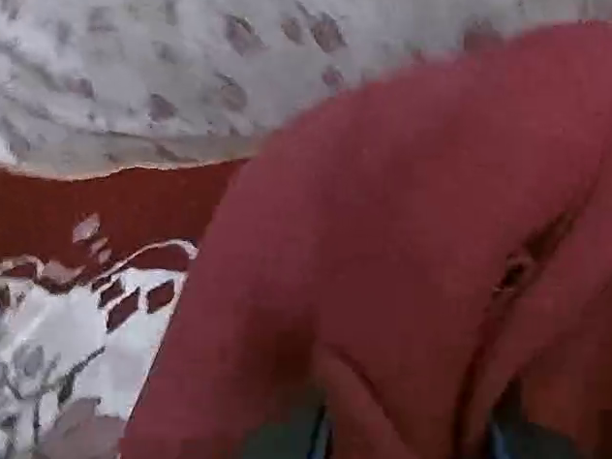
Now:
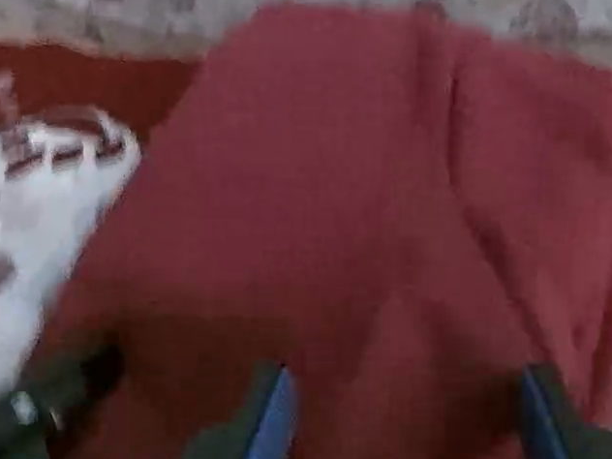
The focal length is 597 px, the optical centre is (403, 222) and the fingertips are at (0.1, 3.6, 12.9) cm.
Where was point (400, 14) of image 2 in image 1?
[452, 51]
